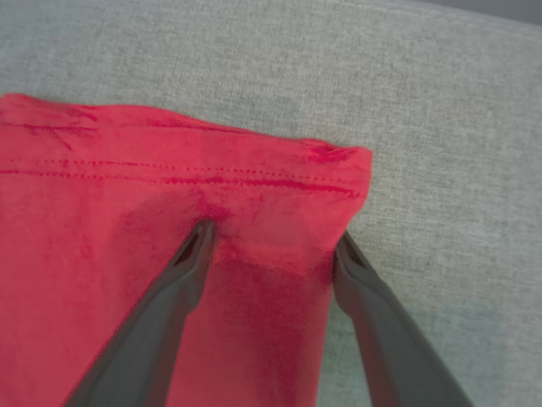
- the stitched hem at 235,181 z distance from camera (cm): 10.2
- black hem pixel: Can't see any black hem
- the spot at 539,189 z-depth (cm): 10.7
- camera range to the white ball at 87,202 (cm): Can't see any white ball
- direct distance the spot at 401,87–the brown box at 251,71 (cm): Not in this picture
